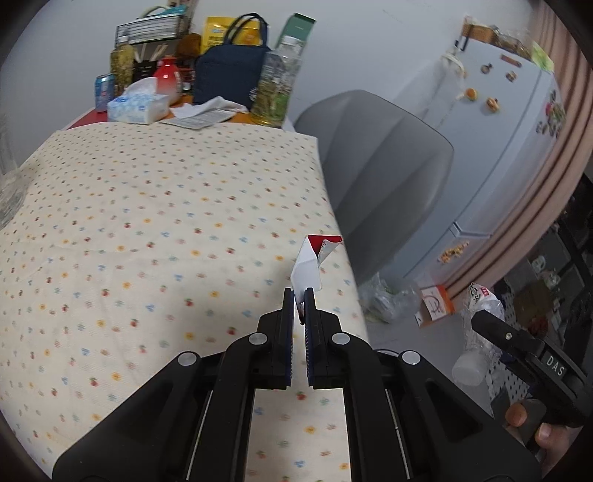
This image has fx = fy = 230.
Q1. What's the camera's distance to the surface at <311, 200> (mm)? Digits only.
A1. 339

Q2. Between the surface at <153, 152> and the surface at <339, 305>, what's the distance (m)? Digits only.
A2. 0.372

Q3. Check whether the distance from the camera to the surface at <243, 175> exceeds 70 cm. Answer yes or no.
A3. no

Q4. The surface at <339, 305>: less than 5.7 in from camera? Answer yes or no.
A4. no

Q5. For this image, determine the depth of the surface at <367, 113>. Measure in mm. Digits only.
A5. 573

